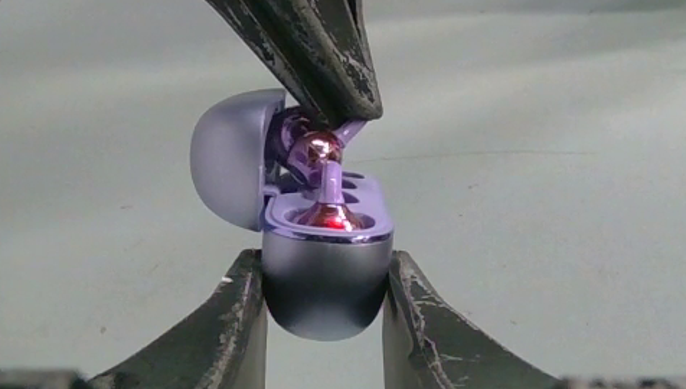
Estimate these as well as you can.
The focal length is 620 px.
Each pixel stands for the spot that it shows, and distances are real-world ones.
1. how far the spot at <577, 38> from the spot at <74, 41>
49.0cm
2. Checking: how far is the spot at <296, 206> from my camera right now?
12.6cm
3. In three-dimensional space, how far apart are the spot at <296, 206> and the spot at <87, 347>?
39.2cm
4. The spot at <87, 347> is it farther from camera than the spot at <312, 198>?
Yes
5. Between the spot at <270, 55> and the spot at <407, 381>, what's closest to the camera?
The spot at <407, 381>
